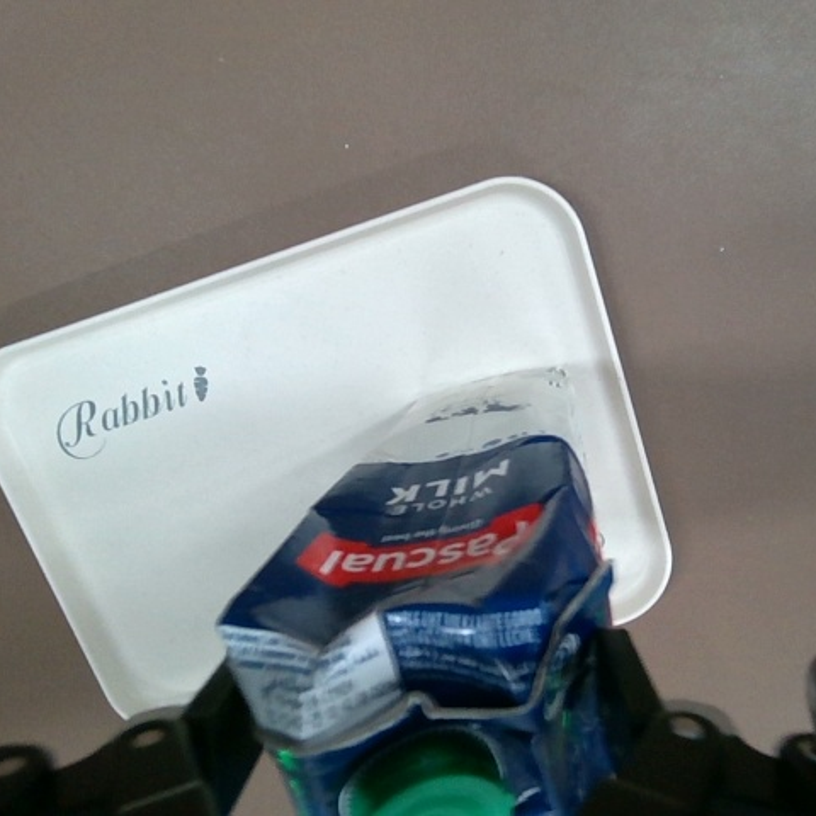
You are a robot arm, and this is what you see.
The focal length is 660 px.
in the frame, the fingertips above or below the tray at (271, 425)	below
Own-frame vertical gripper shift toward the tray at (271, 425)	up
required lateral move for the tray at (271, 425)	left
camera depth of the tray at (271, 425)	317 millimetres
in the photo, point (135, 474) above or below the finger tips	above
